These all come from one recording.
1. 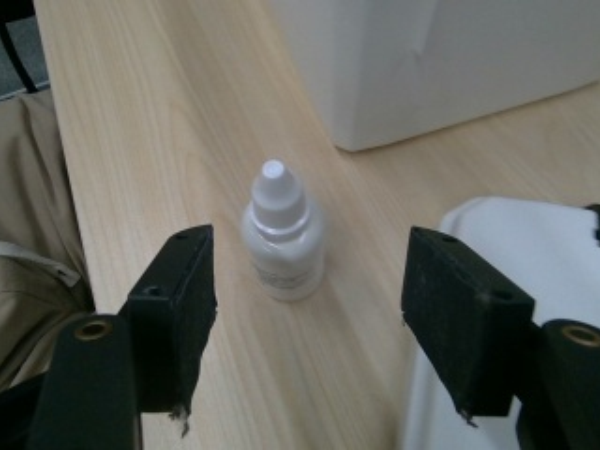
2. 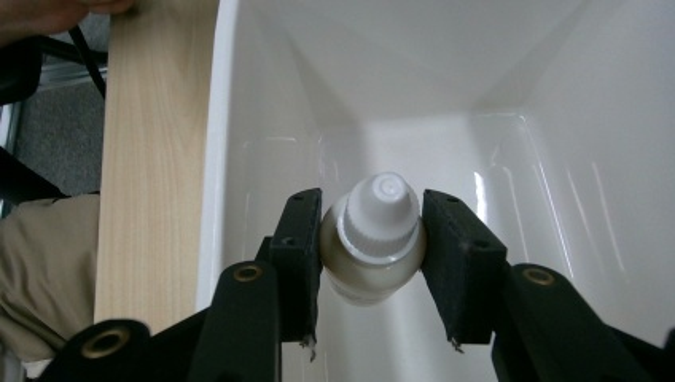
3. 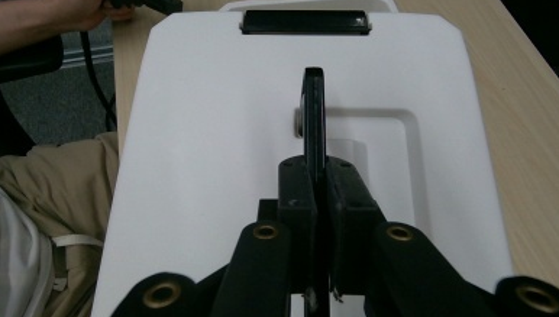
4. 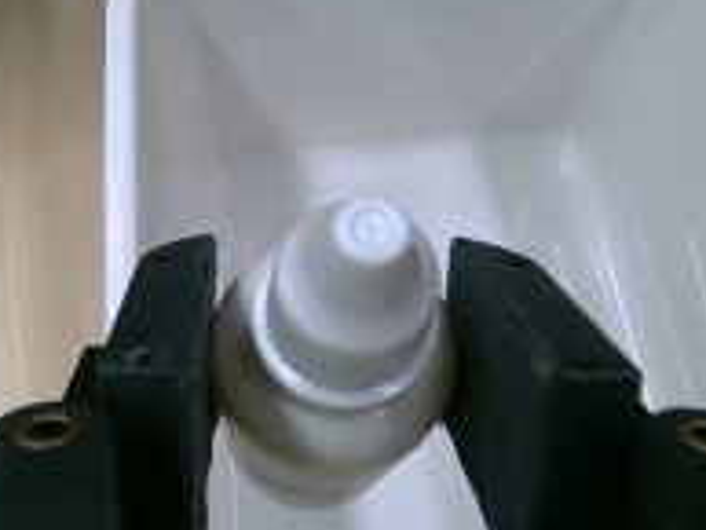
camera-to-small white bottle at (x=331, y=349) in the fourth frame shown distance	8 cm
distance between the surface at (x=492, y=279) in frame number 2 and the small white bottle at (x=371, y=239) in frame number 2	3 cm
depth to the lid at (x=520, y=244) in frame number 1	17 cm
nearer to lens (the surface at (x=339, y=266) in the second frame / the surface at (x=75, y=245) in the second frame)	the surface at (x=339, y=266) in the second frame
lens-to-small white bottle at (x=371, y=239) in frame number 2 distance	8 cm
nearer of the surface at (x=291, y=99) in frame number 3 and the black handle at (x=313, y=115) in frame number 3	the black handle at (x=313, y=115) in frame number 3
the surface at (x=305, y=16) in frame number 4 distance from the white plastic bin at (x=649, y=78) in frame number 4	12 cm
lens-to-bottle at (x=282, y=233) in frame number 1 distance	14 cm
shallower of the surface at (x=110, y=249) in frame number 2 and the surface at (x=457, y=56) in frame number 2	the surface at (x=457, y=56) in frame number 2
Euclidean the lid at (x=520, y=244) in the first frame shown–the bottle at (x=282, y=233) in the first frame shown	10 cm
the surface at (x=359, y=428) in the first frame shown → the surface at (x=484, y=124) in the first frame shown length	17 cm
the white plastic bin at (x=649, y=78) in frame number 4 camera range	28 cm
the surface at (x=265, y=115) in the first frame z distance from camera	24 cm
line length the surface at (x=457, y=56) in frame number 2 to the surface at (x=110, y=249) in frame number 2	26 cm
